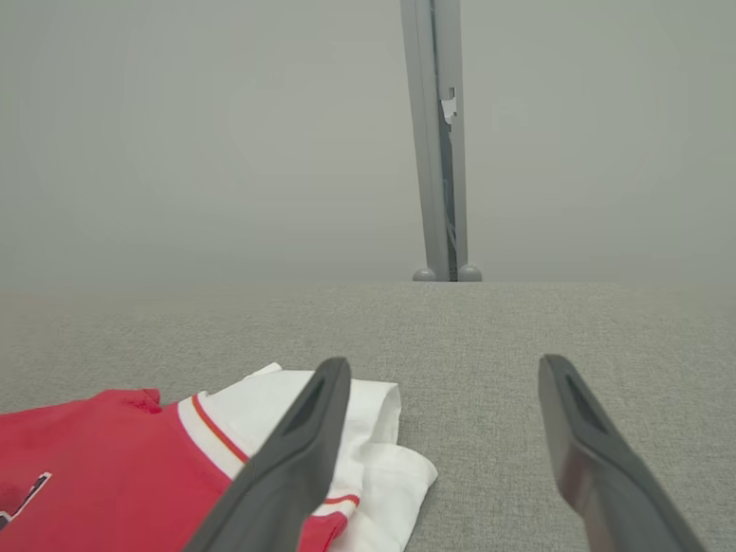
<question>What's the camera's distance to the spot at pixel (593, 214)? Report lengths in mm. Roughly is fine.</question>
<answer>663</answer>
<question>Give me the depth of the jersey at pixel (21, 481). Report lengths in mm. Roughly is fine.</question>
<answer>250</answer>
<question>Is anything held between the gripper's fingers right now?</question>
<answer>No, nothing is held</answer>
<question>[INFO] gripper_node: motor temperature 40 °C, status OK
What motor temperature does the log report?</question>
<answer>40 °C</answer>
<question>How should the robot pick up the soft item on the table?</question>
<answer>Pinch a fold and lift gently</answer>
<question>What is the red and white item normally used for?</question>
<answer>It is a piece of clothing, normally worn on the body.</answer>
